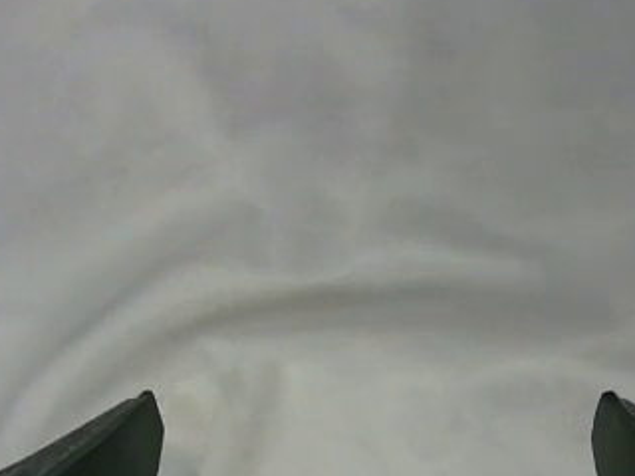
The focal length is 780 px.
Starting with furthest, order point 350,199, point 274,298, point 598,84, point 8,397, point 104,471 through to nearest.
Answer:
point 8,397 > point 274,298 > point 350,199 > point 598,84 > point 104,471

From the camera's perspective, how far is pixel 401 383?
234 mm

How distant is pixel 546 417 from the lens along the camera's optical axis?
0.701 ft

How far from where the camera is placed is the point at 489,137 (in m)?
0.196

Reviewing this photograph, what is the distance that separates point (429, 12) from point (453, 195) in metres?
0.046

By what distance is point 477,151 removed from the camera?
19.9cm

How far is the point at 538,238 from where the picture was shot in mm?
198

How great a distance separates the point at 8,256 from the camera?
0.300 metres

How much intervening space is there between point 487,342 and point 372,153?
62mm

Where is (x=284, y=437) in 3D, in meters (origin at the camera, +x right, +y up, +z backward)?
(-0.011, -0.069, -0.265)

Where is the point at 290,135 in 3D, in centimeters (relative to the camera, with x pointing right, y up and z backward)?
(-0.7, 2.8, -22.4)

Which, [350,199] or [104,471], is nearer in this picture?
[104,471]

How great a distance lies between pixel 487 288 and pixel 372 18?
77mm

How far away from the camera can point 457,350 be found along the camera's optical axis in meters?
0.221

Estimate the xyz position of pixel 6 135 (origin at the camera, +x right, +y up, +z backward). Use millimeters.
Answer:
(-106, 34, -278)

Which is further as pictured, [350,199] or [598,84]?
[350,199]

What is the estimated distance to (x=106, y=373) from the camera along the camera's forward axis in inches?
11.69

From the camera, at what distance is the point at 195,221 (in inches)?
9.89

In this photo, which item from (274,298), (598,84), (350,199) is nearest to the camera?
(598,84)

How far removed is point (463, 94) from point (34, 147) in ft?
0.504

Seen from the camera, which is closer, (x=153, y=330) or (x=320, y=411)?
(x=320, y=411)

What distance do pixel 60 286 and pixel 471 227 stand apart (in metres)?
0.161

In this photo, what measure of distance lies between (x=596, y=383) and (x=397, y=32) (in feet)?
0.349
